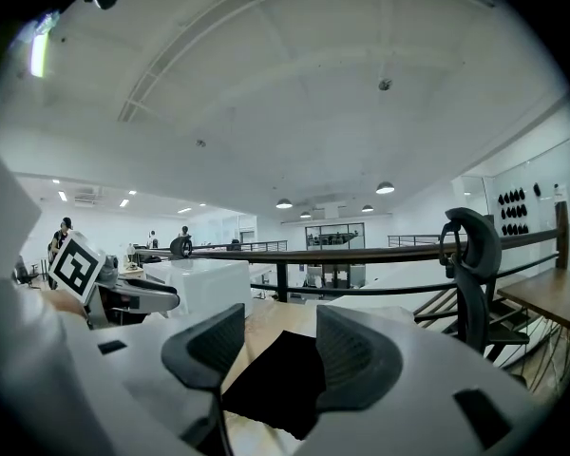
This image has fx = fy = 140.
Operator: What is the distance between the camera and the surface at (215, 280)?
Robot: Roughly 41.4 cm.
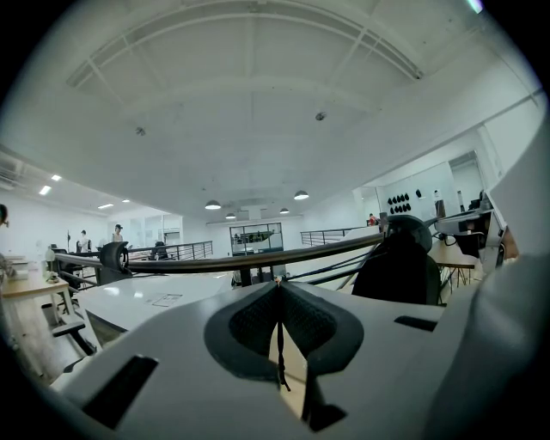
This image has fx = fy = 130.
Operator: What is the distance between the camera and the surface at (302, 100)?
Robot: Roughly 188.2 cm.
